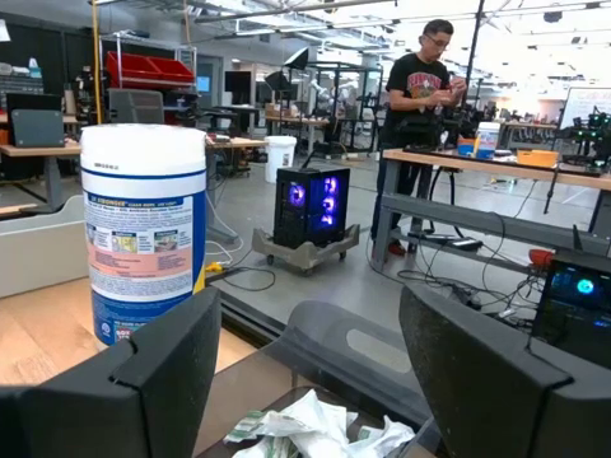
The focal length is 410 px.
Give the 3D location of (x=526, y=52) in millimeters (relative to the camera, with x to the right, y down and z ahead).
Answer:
(2409, -1934, 4775)

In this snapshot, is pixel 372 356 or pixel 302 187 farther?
pixel 302 187

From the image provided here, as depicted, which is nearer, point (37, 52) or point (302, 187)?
point (302, 187)

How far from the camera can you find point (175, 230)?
351 millimetres

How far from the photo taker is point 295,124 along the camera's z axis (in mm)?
4854

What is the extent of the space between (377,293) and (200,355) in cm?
244.8

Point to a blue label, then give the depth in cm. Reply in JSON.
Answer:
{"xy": [143, 229], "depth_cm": 33.6}

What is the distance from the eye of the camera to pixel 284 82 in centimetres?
471.7

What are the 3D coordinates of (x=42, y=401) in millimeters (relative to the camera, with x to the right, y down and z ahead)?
(-24, 16, 36)

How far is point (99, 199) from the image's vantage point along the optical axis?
12.98 inches

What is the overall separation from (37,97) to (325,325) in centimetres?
267.9

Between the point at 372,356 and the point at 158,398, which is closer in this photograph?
the point at 158,398

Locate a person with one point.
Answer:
(420, 89)

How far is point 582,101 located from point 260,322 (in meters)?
5.08

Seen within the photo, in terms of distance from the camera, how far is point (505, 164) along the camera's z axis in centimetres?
182.4

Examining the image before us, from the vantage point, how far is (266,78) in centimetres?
482.7

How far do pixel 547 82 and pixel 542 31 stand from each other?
533 millimetres

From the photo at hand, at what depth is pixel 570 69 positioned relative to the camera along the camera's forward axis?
472.3cm

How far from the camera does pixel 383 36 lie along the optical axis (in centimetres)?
503.8
